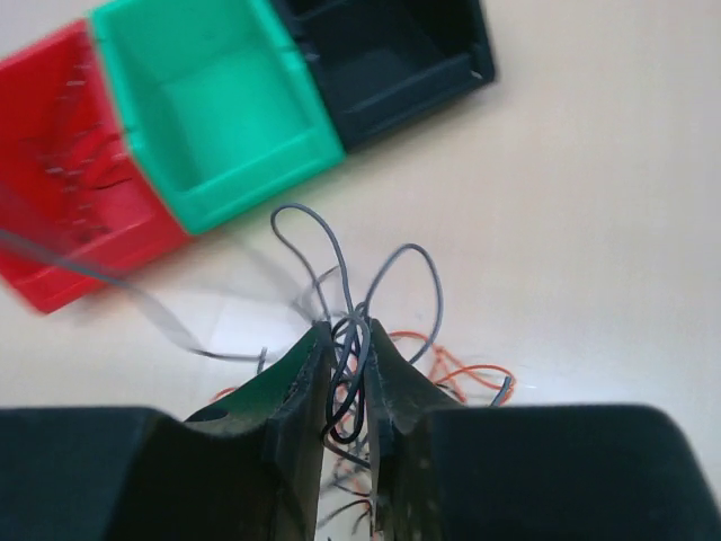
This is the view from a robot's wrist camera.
1. how far is the red open-fronted plastic bin at (x=76, y=196) in front of gripper along the direction its pointing
7.8 inches
2. Is the gripper going to be short of the black bin at (x=386, y=61) even after moving 5 inches in the direction it points?
Yes
3. Does the red open-fronted plastic bin at (x=76, y=196) lie on the left-hand or right-hand side of the gripper?
Left
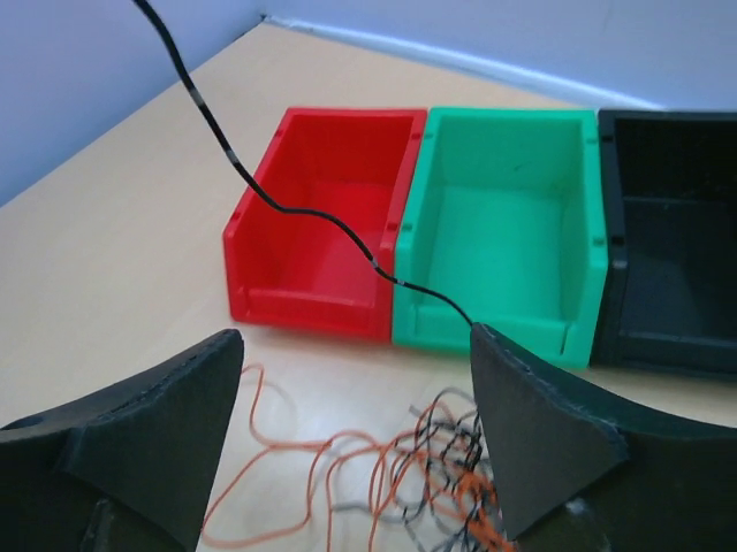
4. how far is the black open-fronted plastic bin at (x=669, y=163) in front of gripper along the direction its pointing
7.8 inches
5. Is the gripper going to be short of the green open-fronted plastic bin at (x=502, y=232) even after moving 20 inches in the direction it points?
No
6. Does the red open-fronted plastic bin at (x=297, y=273) lie on the left-hand or right-hand side of the gripper?
Left
